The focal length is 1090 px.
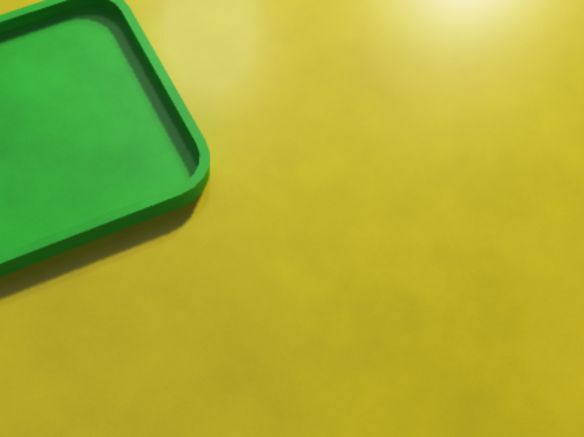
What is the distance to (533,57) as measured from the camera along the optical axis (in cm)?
58.5

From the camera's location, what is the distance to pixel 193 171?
53.0cm

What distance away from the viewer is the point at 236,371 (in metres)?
0.48

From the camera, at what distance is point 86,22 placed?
579mm
